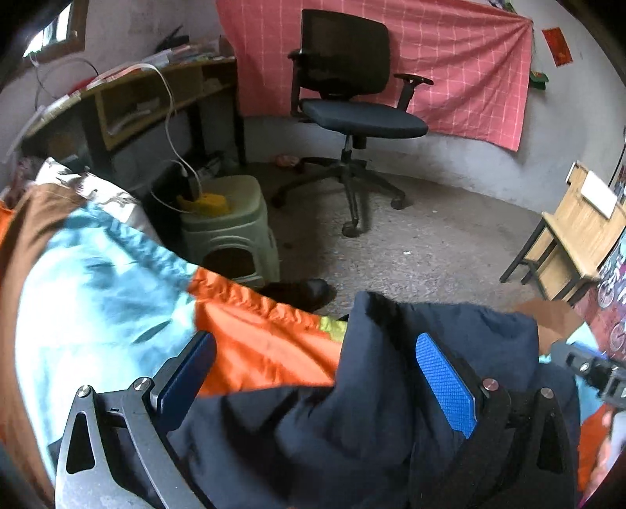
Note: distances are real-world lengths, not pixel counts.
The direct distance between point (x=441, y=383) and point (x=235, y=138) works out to 5 feet.
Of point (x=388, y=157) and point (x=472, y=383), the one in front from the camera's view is point (x=472, y=383).
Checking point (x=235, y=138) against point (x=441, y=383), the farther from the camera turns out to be point (x=235, y=138).
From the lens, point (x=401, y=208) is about 4 feet away.
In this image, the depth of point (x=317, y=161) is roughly 4 feet.
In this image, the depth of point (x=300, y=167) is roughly 4 feet.
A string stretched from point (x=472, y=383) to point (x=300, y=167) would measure 5 feet.
